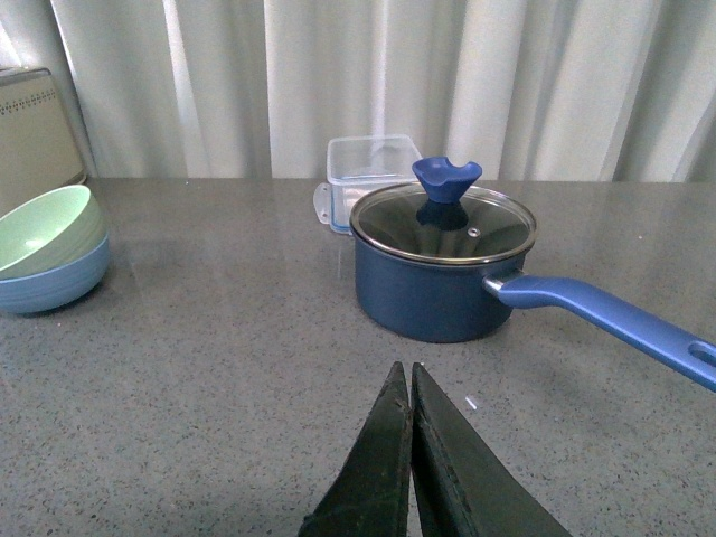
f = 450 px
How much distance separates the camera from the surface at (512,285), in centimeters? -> 33.9 centimetres.
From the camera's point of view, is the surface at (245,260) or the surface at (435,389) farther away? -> The surface at (245,260).
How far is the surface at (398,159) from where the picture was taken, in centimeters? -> 76.6 centimetres.
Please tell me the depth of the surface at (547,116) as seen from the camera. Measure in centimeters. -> 73.5 centimetres.
